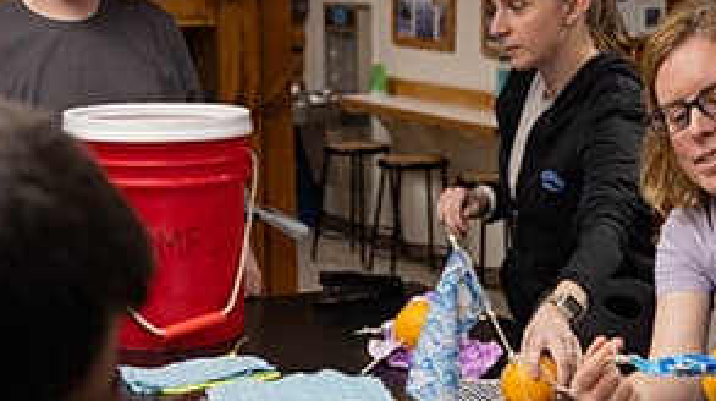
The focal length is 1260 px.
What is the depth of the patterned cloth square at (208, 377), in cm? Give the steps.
Opposite edges: (124, 383), (273, 366)
Real span ≈ 24.5 cm
Span in pixels = √((273 − 124)² + (383 − 366)²) = 150 px
Depth = focal length × real span / span in pixels = 1260 × 24.5 / 150 = 205.8 cm
